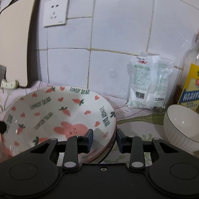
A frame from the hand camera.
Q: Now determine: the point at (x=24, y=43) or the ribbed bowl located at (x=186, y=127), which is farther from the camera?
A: the point at (x=24, y=43)
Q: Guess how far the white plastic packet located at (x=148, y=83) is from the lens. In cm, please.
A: approx. 25.5cm
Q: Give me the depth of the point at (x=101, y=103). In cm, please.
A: approx. 22.5cm
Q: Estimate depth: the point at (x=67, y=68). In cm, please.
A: approx. 34.1cm
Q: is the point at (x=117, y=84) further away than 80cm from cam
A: nope
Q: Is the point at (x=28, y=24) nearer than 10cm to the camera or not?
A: nope
